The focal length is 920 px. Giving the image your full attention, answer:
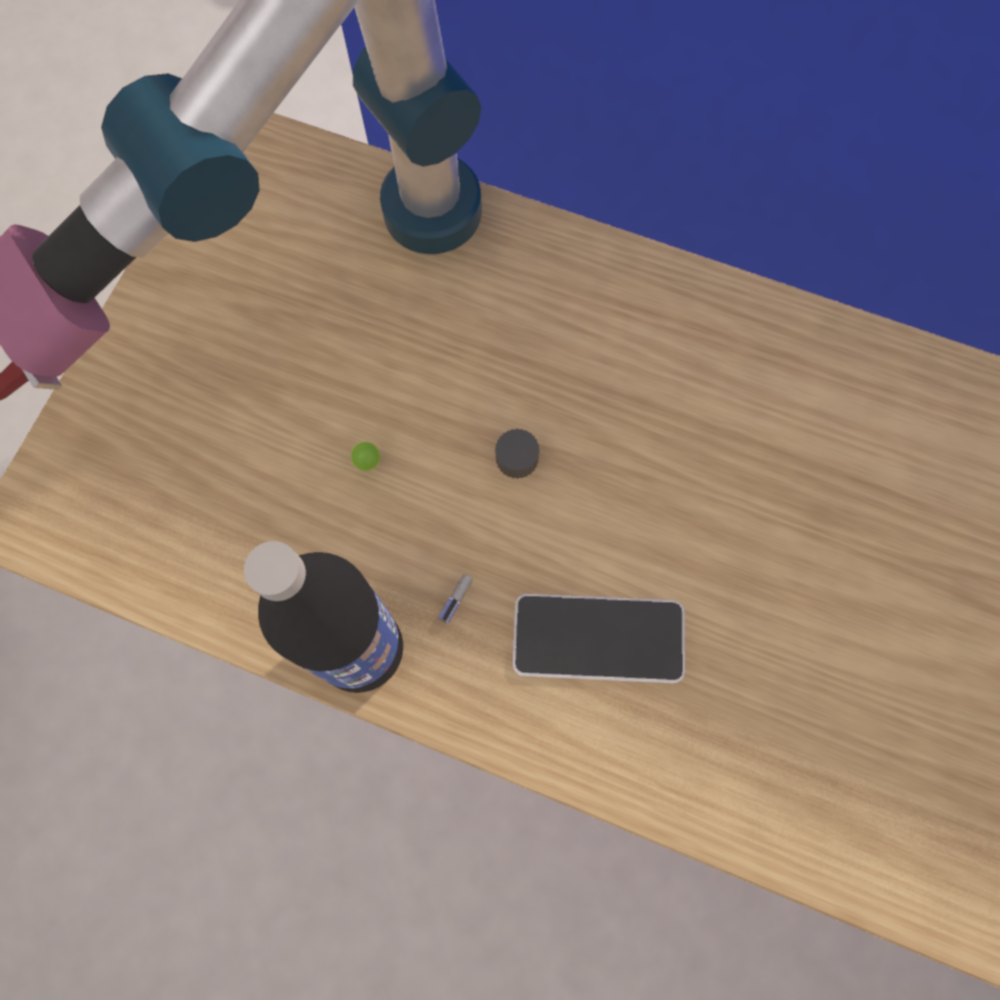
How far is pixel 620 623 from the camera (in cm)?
78.4

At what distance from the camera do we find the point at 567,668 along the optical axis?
0.773 metres

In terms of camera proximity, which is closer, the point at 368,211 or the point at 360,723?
the point at 368,211

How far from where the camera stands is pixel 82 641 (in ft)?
5.723

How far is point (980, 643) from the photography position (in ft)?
2.569

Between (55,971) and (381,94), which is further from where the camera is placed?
(55,971)

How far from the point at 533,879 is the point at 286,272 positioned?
1.166m

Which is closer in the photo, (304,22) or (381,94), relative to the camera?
(304,22)

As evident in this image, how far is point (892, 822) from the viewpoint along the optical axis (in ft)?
2.432

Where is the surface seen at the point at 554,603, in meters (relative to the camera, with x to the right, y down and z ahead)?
(0.047, 0.089, 0.790)

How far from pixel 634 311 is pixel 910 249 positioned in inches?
18.87

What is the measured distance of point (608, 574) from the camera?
806 millimetres

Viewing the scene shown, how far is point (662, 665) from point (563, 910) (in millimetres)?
1000

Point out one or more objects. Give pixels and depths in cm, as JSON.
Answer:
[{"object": "cap", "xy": [517, 453], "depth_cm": 81.5}, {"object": "ball", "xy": [365, 456], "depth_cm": 81.4}]

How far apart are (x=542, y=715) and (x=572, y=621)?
0.271ft

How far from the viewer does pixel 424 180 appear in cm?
82.2

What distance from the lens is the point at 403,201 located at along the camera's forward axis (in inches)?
34.46

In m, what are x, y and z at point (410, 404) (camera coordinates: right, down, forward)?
(-0.083, -0.089, 0.856)
